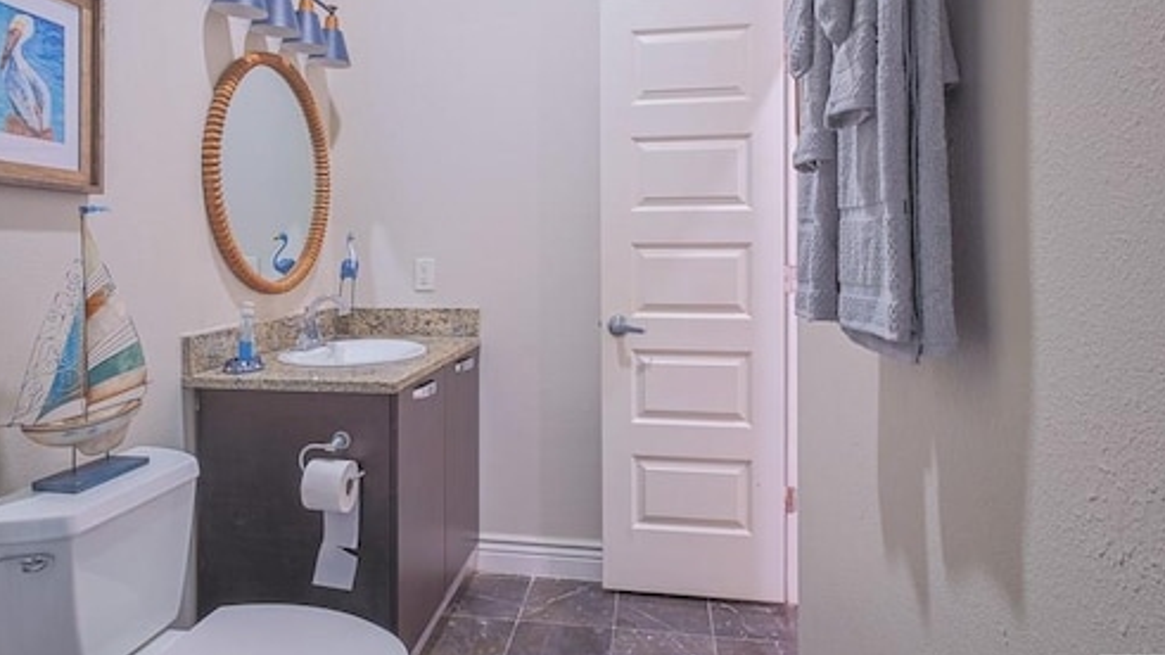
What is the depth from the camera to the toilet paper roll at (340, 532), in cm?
177.7
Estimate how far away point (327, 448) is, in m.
1.812
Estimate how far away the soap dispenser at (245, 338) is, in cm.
200.8
